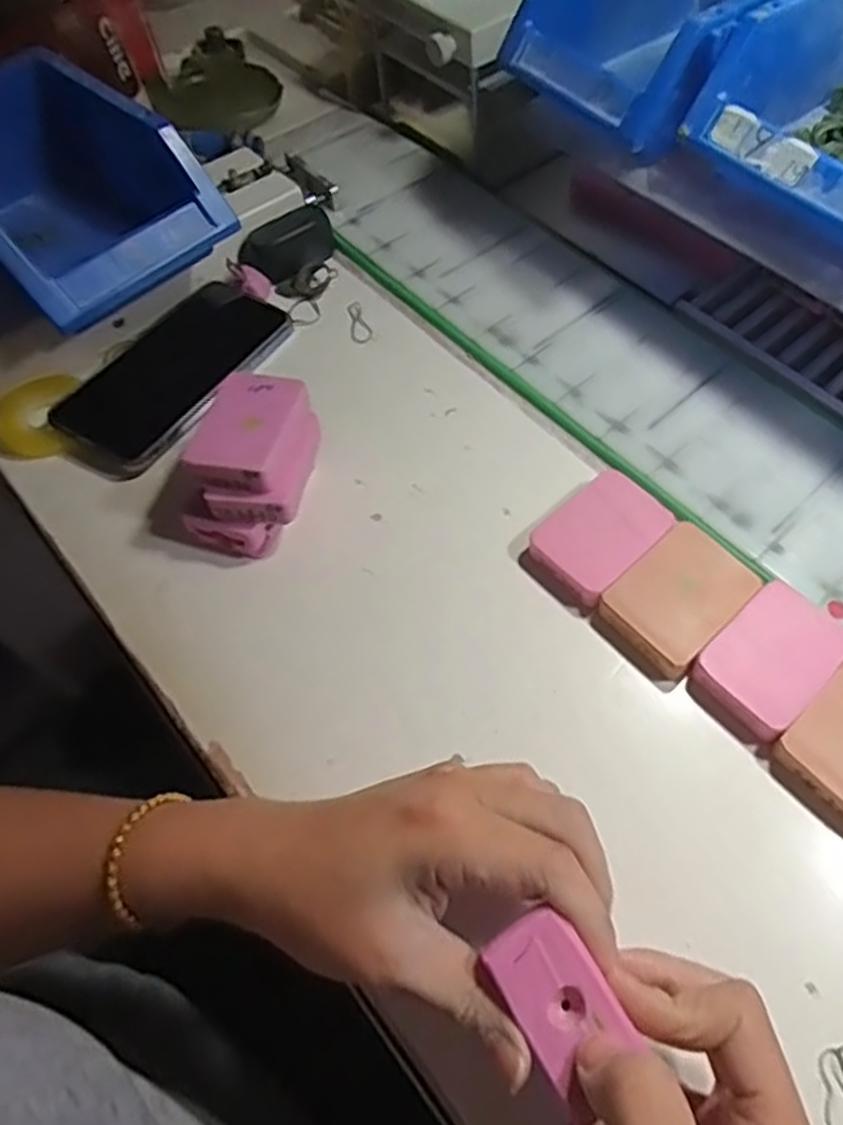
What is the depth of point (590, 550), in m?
0.403
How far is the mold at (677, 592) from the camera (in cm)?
39.6
